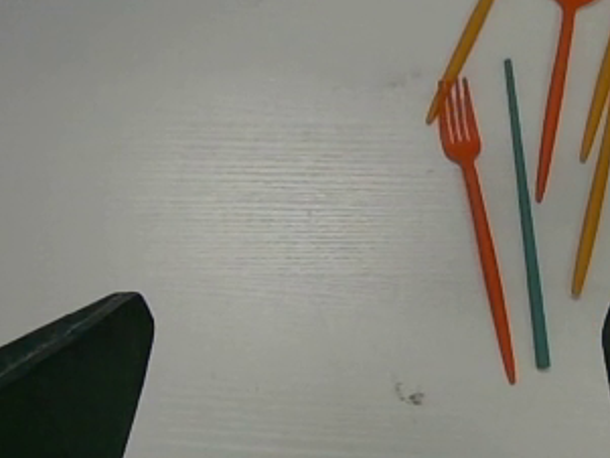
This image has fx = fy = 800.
- Point to a teal stick, then give the depth in cm.
= (x=525, y=211), 44.2 centimeters
